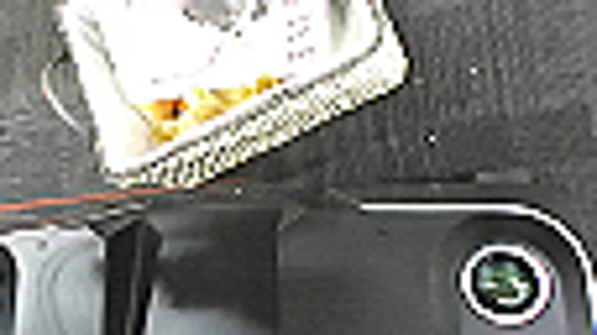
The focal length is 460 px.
Is the point at 112,164 more remote from the camera than the point at 416,238? (yes/no) Answer: Yes
Work out how far the point at 400,316 is from the camera's viewpoint. In cm, please. Answer: 35.6
need distance the point at 138,128 to the point at 400,316
In cm, please. Answer: 45.2
Judging by depth only, is the point at 13,196 nearer to the viewer than the point at 138,128? (yes/no) Answer: No
Tell me if the point at 552,243 is nearer to the camera than 50 centimeters. (yes/no) Answer: Yes
Tell me how far into the scene the point at 353,206 sits, measured from the camera. In cm, please. Answer: 39.8
